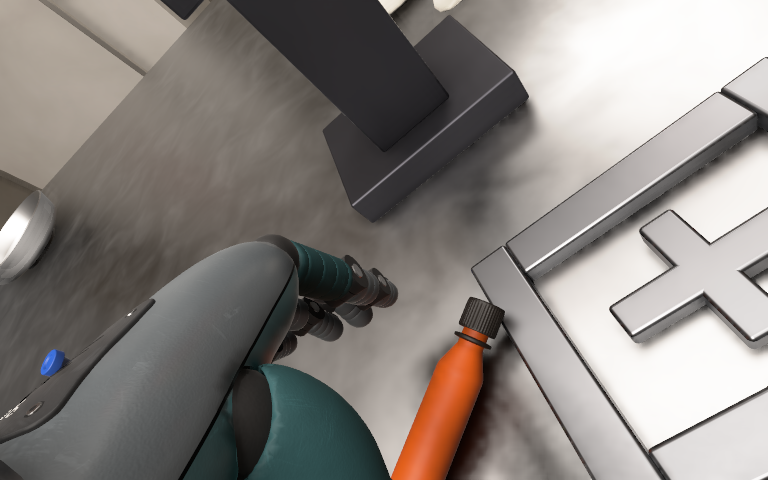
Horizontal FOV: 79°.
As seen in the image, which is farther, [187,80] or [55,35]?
[55,35]

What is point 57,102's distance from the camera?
5.739 feet

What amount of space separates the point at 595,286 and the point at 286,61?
45.5 cm

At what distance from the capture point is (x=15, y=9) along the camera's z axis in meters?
1.523

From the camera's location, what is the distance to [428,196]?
302mm

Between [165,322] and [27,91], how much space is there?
211.3 cm

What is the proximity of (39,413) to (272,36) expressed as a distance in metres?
0.210

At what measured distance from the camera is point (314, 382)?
10.3cm

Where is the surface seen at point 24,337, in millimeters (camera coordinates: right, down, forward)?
(-511, 139, 659)

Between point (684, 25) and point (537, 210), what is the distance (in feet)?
0.408

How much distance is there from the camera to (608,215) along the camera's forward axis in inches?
8.30

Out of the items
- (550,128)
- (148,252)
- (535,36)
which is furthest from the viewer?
(148,252)

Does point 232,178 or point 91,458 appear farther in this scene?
point 232,178

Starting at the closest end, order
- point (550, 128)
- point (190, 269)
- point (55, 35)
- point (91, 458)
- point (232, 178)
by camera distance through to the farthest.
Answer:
1. point (91, 458)
2. point (190, 269)
3. point (550, 128)
4. point (232, 178)
5. point (55, 35)

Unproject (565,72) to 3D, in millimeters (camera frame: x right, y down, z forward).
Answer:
(110, -101, 279)

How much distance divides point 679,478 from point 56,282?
2.584ft

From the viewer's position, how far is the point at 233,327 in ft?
0.325

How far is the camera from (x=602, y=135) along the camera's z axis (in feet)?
0.803

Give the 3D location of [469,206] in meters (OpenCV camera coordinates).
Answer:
(0.051, -0.020, 0.277)

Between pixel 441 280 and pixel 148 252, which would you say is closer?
pixel 441 280

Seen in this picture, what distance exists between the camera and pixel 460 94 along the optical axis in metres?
0.289

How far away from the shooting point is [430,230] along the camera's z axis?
0.287 meters

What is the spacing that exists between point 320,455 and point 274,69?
53.5cm
